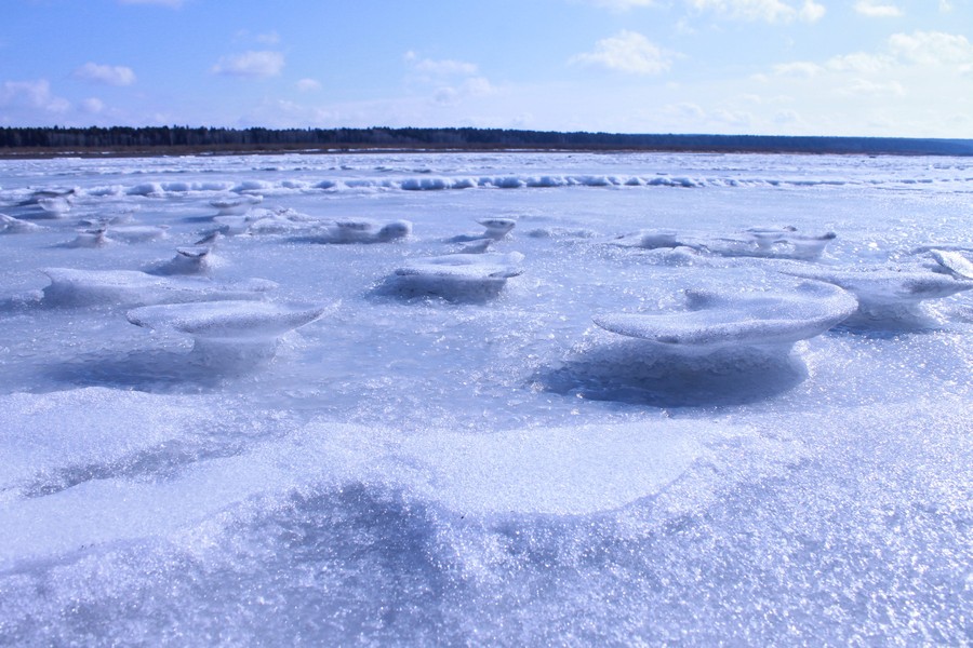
<question>In this picture, how far from the camera is the spot at pixel (492, 295)? I need it in meters. Leave out the unit.</question>
<answer>2.1</answer>
<question>Out of the ice chunk at (740, 319) and the spot at pixel (71, 471), which one is the farther away?</question>
<answer>ice chunk at (740, 319)</answer>
<question>What's the camera's distance to the spot at pixel (482, 517)? I need it in meters. Leave out the unit.</question>
<answer>1.1</answer>
<question>how far is the spot at pixel (482, 517) from the ice chunk at (740, 319) in real life
I need it in meters. Leave out the unit.</question>
<answer>0.6</answer>
<question>Say the depth of the spot at pixel (856, 473). I need it in meters. Leave out the unit.</question>
<answer>1.2</answer>
<question>How far is the spot at pixel (492, 295) to the spot at pixel (856, 473)? I need it in meters. Leave out the unit.</question>
<answer>1.0</answer>
